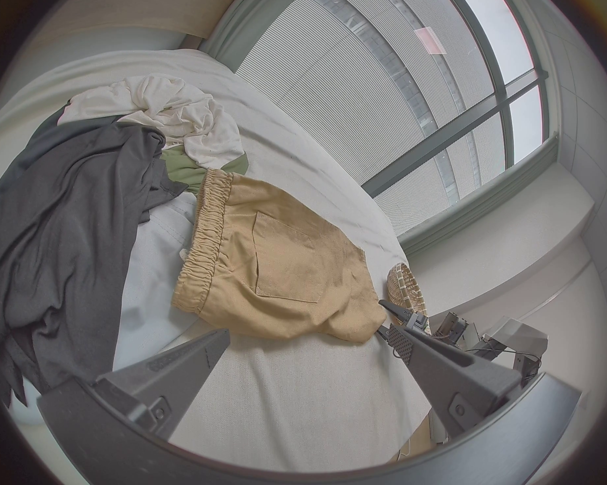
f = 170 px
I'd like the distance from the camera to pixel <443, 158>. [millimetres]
Roughly 1080 millimetres
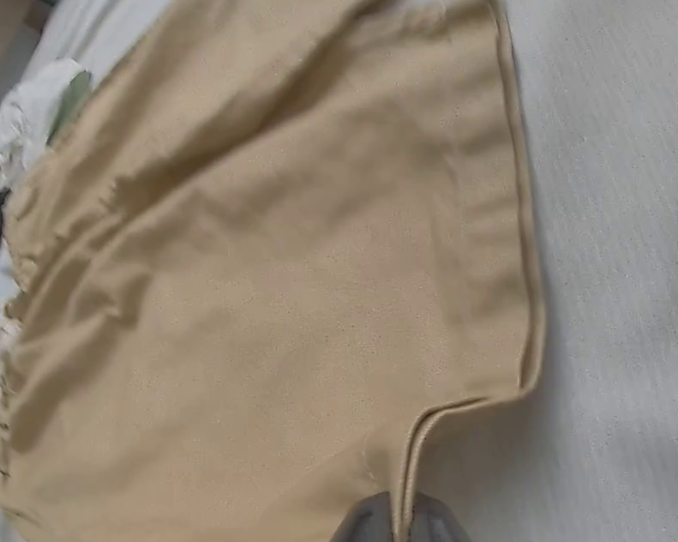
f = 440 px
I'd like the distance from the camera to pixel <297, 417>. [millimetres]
Roughly 153 millimetres
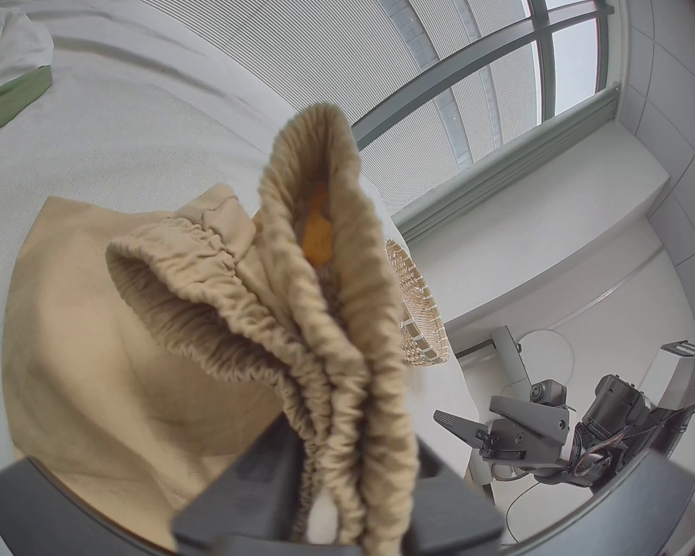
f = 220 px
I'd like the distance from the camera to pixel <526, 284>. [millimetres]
Roughly 1541 millimetres
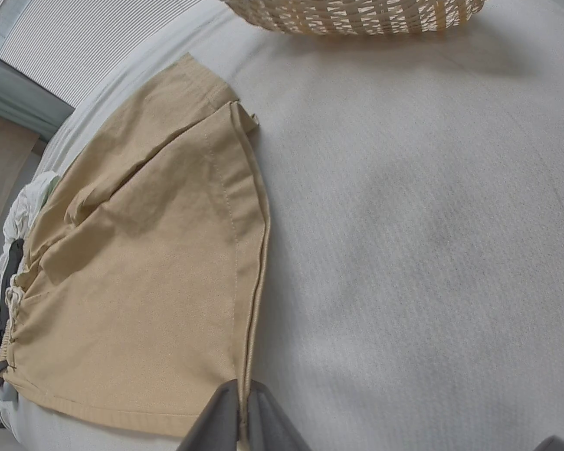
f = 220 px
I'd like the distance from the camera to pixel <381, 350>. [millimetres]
Roughly 82 millimetres
